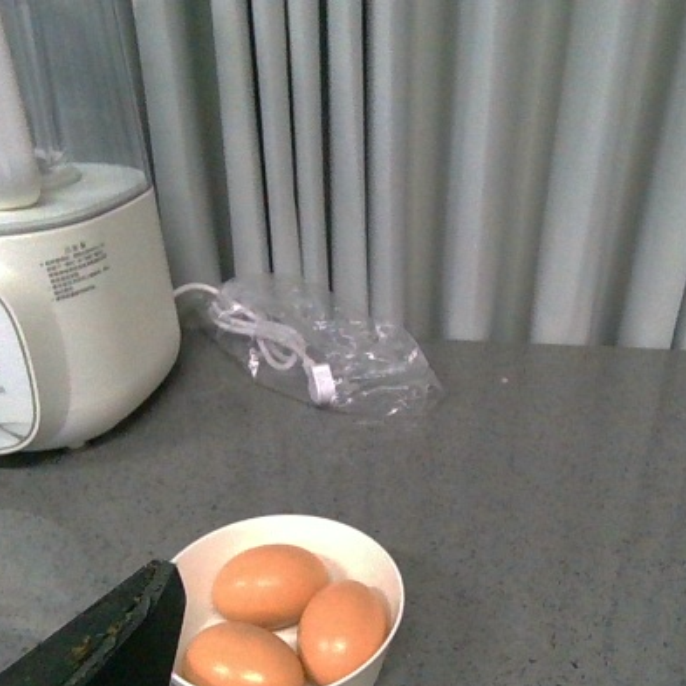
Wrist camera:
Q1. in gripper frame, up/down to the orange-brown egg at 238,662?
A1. Shift 16.6 centimetres down to line up.

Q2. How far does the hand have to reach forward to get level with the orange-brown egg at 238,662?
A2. Still 13.1 centimetres.

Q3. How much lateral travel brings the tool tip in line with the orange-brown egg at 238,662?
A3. It comes to 7.6 centimetres left.

